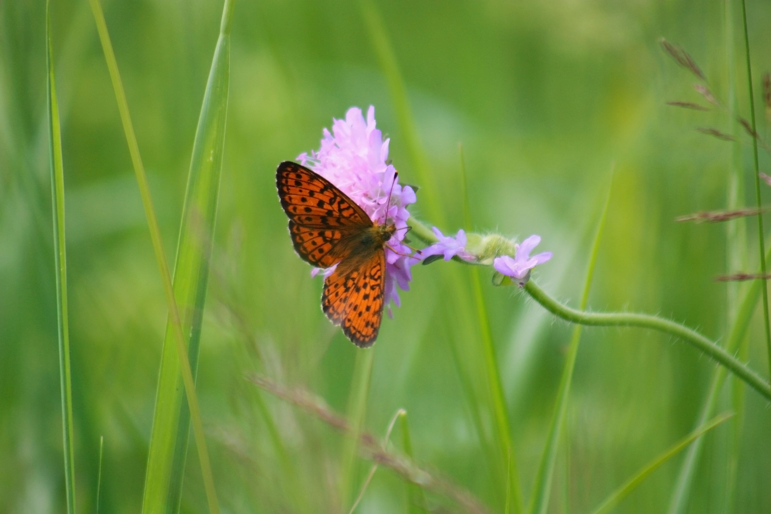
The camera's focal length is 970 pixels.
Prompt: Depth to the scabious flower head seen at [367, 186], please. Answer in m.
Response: 0.197 m

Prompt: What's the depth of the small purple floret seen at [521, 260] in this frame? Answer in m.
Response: 0.174 m

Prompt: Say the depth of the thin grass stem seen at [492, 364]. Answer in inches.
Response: 7.5 in

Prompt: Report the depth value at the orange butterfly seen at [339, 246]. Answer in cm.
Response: 20.3 cm

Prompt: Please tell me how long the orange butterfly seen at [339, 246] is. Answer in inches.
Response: 1.5 in

